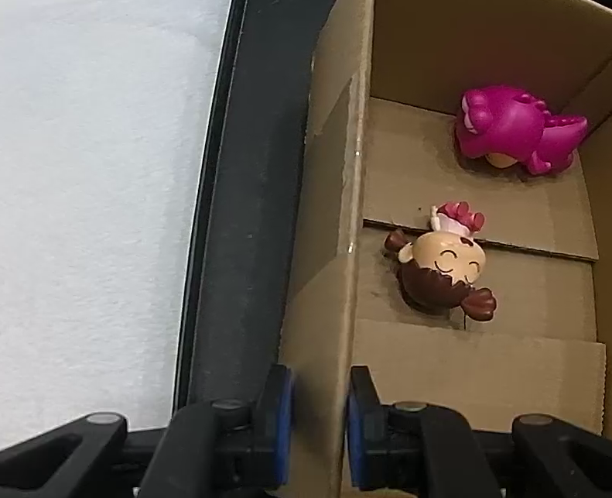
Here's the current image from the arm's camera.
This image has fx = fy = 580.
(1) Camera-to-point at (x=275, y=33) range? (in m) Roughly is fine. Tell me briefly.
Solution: Estimated at 0.28 m.
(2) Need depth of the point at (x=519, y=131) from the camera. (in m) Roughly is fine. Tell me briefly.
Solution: 0.23 m or so.
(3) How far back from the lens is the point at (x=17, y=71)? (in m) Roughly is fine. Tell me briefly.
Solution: The camera is 0.25 m from the point at (x=17, y=71).
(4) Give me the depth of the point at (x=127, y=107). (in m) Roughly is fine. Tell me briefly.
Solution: It's roughly 0.25 m from the lens.
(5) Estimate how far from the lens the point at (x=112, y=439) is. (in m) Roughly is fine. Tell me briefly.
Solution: Roughly 0.08 m from the viewpoint.
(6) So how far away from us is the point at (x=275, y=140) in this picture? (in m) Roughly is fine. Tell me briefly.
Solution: It's about 0.25 m away.
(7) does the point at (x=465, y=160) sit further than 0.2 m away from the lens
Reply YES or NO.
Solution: YES
